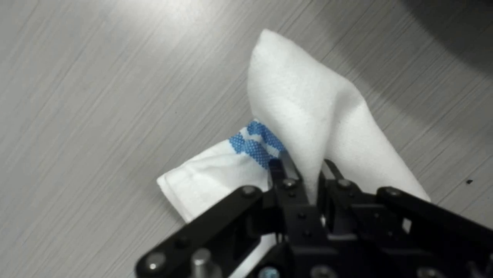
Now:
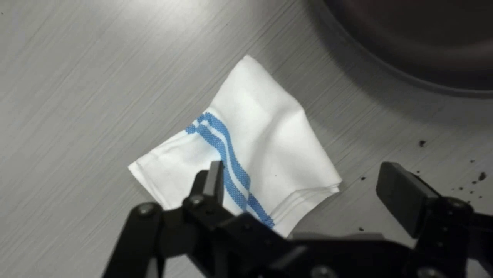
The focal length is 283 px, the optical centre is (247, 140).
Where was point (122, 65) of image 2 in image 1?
[135, 55]
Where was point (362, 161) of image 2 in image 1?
[465, 159]
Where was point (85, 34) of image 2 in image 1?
[88, 20]
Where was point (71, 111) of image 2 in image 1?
[76, 119]
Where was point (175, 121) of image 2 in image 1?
[205, 120]
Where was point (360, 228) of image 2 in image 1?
hidden
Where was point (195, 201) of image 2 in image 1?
on the gripper
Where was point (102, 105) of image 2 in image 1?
[113, 109]
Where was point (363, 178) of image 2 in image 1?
[469, 181]
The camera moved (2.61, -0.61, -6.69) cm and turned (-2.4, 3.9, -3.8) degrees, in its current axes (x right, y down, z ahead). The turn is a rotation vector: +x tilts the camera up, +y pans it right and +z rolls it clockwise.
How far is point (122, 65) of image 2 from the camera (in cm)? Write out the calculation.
In image 1: (135, 55)
Lens distortion: small
Without the rotation = (135, 55) rotated by (2.4, -3.9, 3.8) degrees = (117, 31)
Shift in y = 31 - 65 = -34 px
Pixels from centre = 31 - 140 = -109 px
Depth = (focal length * move down - pixels from centre * move ahead) / shift = (283 * (-0.61) - (-109) * (-6.69)) / (-34) = (-172.63 - 729.21) / (-34) = -901.84 / (-34) = 26.5 cm
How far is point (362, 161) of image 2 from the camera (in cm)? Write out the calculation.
In image 1: (465, 159)
Lens distortion: small
Without the rotation = (465, 159) rotated by (2.4, -3.9, 3.8) degrees = (434, 160)
Shift in x = 434 - 362 = 72 px
Pixels from centre = 434 - 247 = 187 px
Depth = (focal length * move right - pixels from centre * move ahead) / shift = (283 * 2.61 - 187 * (-6.69)) / 72 = (738.63 - (-1251.03)) / 72 = 1989.66 / 72 = 27.6 cm
